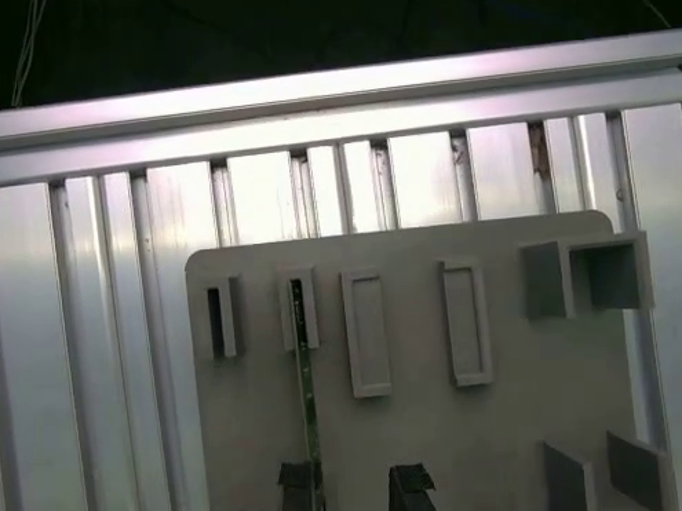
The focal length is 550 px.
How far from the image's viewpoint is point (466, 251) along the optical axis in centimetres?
26.4

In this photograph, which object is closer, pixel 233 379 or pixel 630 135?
pixel 233 379

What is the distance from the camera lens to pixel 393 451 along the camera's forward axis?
0.837 ft

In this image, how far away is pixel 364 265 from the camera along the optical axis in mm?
260

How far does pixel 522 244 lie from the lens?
0.266 m

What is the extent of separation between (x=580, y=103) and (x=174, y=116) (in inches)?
7.99

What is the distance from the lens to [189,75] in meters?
1.099

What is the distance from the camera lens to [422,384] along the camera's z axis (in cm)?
25.8

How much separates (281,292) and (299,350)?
0.089 feet

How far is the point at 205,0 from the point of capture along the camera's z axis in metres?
1.111

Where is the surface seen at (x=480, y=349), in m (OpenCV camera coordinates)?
(0.064, 0.043, 0.251)

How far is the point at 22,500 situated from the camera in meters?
0.252

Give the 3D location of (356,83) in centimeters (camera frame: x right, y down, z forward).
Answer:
(0.7, -8.5, 27.4)

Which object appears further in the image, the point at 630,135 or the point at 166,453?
the point at 630,135

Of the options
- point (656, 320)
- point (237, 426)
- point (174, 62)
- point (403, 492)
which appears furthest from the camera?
point (174, 62)

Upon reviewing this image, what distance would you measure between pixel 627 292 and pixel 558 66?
0.391 feet

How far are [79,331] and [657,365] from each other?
11.30 inches
